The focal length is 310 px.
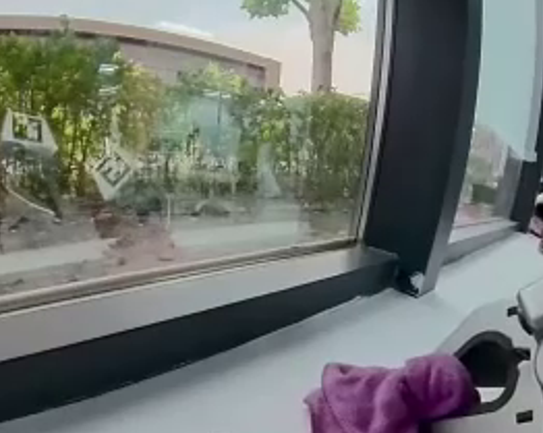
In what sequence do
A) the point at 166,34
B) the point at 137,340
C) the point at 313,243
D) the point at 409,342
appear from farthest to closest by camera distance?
the point at 313,243 > the point at 409,342 > the point at 166,34 > the point at 137,340

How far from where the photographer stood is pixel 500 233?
1.15 m

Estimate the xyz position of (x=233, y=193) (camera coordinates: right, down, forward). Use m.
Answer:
(-0.043, -0.027, 0.359)

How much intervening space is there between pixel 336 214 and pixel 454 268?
36.0 centimetres

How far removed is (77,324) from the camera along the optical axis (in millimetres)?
192

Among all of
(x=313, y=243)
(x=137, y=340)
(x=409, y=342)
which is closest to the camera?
(x=137, y=340)

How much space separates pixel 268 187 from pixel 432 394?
287mm

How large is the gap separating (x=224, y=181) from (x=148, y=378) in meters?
0.22

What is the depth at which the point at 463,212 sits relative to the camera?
956mm

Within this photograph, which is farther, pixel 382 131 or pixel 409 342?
pixel 382 131

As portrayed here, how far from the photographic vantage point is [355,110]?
1.577ft

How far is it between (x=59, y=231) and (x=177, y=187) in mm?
122

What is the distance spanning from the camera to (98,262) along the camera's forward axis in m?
0.26

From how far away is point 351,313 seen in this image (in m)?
0.38

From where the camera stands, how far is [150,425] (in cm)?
17.3

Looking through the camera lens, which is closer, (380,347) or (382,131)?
(380,347)

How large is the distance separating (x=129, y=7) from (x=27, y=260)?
0.795 ft

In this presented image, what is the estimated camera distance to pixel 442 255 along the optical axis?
0.48 meters

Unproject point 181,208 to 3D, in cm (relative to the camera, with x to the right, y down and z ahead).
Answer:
(-9.2, -1.0, 31.8)

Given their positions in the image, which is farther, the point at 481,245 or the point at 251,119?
the point at 481,245

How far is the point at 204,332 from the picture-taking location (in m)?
0.25

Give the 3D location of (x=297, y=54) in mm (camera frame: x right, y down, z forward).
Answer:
(35, -202, 388)

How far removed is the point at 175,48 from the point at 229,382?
31.1 cm
